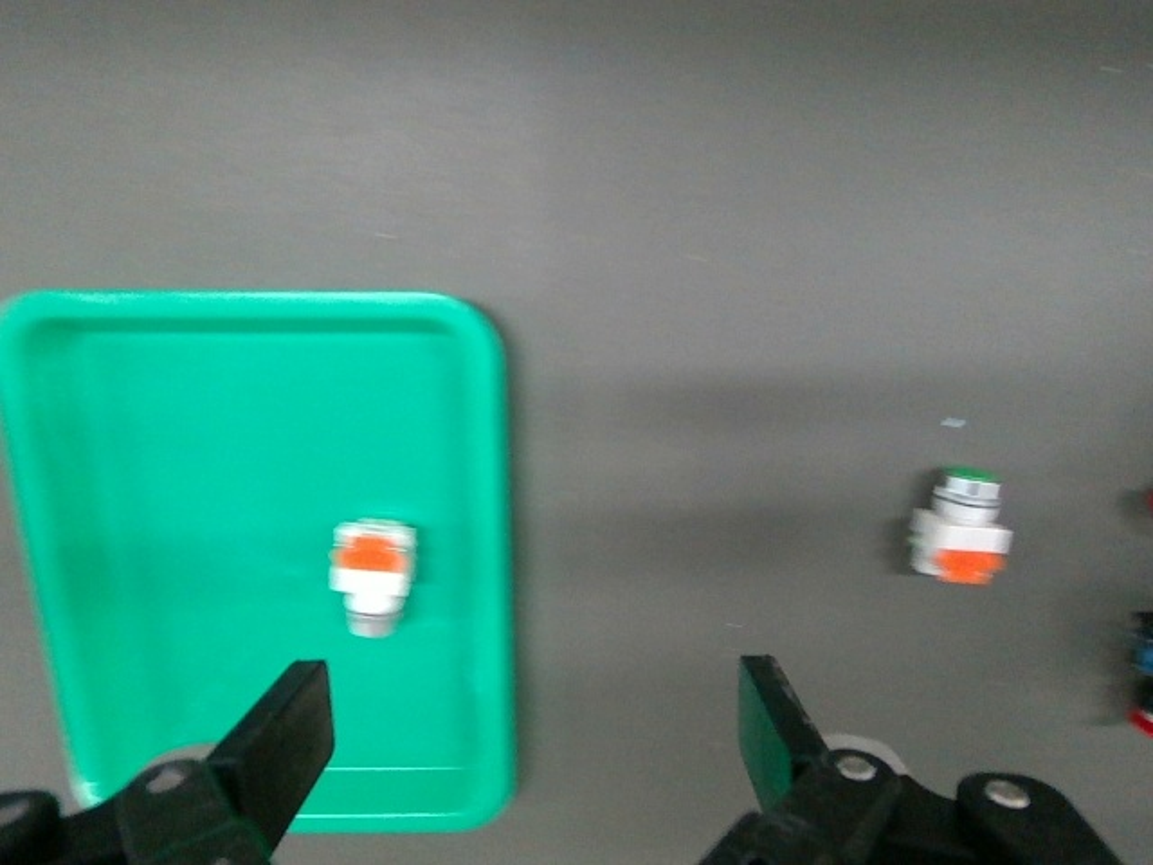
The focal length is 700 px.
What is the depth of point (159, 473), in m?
0.403
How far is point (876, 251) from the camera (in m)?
0.380
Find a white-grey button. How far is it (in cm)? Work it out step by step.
Location: (375, 573)
Edges: (372, 521), (372, 637)
Apparent size = 637 − 521 = 116 px
Real size ≈ 6.7 cm
Depth = focal length × real size ÷ apparent size = 700 × 6.7 ÷ 116 = 40.4 cm
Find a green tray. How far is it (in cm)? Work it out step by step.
Location: (145, 417)
Edges: (27, 564), (512, 558)
Apparent size = √((512 − 27)² + (564 − 558)²) = 485 px
Real size ≈ 26.9 cm
Depth = focal length × real size ÷ apparent size = 700 × 26.9 ÷ 485 = 38.8 cm
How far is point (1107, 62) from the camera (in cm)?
35.8
